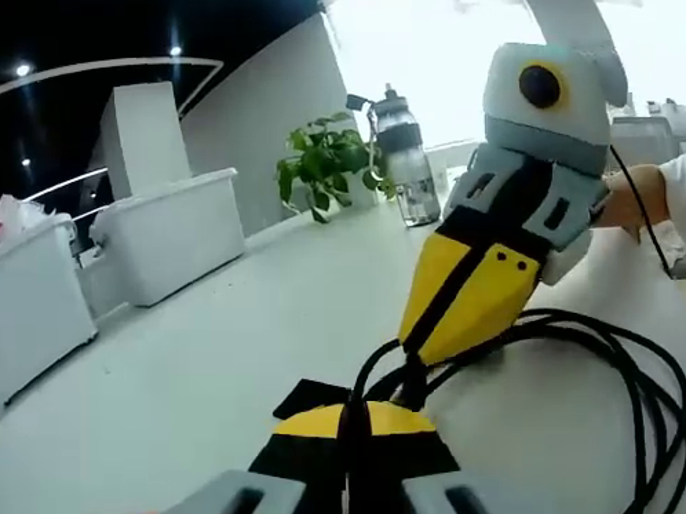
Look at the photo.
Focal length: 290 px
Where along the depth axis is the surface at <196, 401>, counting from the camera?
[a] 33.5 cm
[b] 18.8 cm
b

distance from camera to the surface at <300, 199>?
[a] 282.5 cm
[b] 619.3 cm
a

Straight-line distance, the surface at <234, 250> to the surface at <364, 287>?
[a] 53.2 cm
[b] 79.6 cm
a

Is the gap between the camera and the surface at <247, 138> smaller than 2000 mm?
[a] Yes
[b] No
b

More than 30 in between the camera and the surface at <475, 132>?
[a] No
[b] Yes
b

